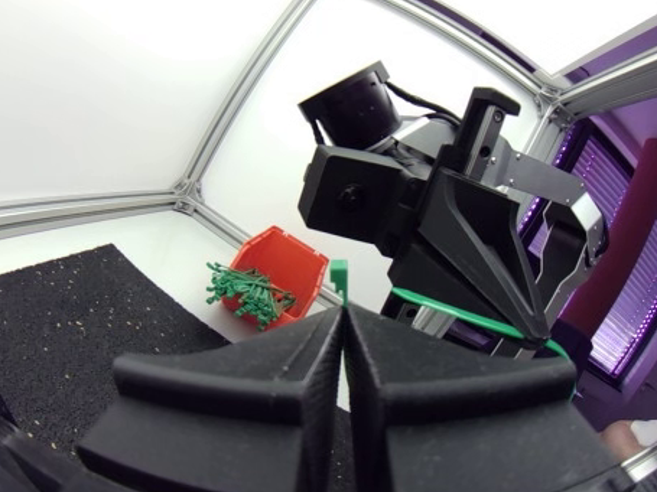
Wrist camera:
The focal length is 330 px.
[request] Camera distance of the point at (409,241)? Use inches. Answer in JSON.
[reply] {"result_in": 6.5}
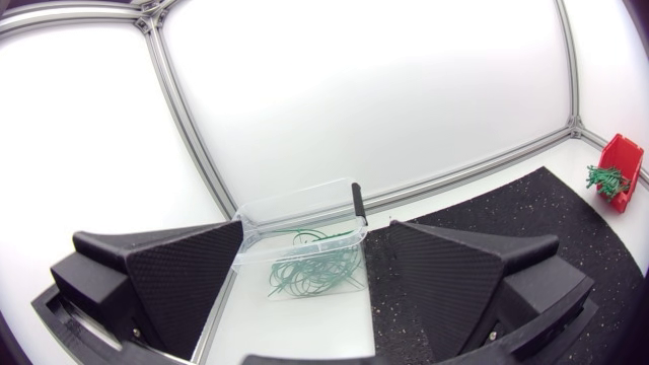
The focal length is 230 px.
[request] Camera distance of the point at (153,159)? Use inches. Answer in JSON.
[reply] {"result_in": 17.4}
